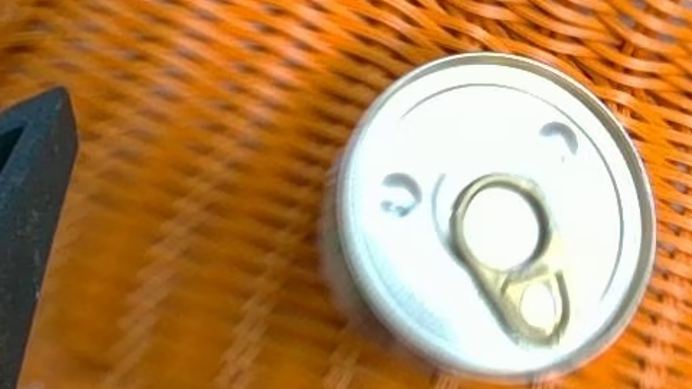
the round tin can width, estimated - 67 mm
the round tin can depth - 190 mm
